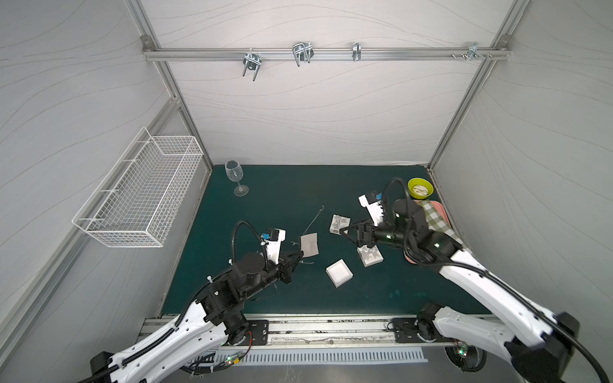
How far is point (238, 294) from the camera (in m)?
0.559
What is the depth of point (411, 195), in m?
1.090
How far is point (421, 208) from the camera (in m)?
0.539
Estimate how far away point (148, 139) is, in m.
0.763
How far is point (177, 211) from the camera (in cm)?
67.4
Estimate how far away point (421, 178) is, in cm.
113.8
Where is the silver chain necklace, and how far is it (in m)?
(309, 226), 1.012 m
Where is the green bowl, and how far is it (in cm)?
(419, 188), 110.7 cm
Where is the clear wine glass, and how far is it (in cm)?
(233, 169), 98.8 cm
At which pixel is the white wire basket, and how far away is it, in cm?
(138, 201), 70.1 cm
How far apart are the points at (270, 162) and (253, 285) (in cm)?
78.2
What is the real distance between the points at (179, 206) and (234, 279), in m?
0.300
